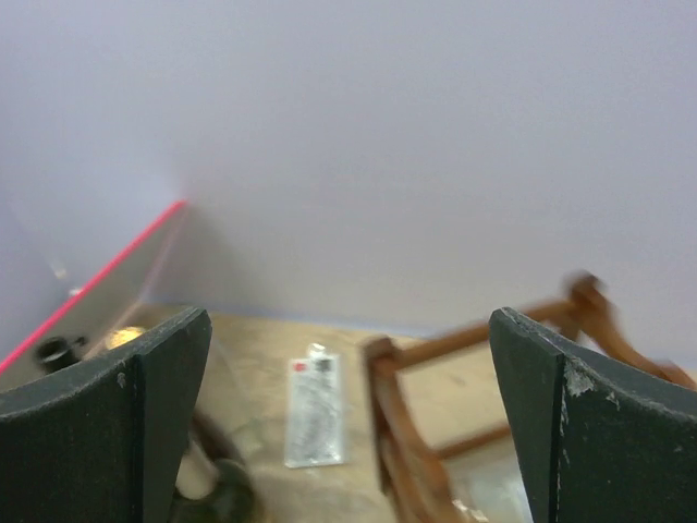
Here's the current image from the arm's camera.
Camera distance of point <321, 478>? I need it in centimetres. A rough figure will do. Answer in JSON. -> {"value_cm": 59}
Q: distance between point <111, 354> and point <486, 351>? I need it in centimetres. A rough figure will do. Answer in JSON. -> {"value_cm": 67}
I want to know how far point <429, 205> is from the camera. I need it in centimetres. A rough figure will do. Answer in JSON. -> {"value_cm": 58}
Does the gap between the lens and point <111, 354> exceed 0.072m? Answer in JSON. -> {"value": true}
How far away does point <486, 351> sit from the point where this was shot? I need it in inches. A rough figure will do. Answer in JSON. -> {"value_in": 28}
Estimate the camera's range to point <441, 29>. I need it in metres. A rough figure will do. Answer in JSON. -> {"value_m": 0.45}
